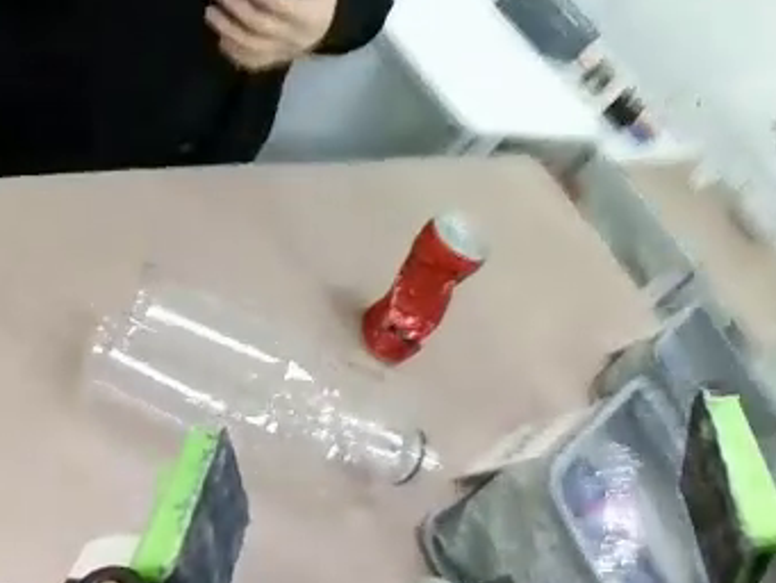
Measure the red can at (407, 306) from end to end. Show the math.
Real size ≈ 12.6 cm
Edges: (374, 354), (467, 224)
Size in pixels = √((467 - 374)² + (354 - 224)²) = 160 px
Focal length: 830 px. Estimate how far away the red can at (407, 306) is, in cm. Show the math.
Depth = focal length × real size / size in pixels = 830 × 12.6 / 160 = 65.4 cm
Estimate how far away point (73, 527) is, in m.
0.396
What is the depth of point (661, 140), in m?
2.338
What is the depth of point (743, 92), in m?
2.955
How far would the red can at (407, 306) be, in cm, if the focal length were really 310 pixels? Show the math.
Depth = focal length × real size / size in pixels = 310 × 12.6 / 160 = 24.4 cm
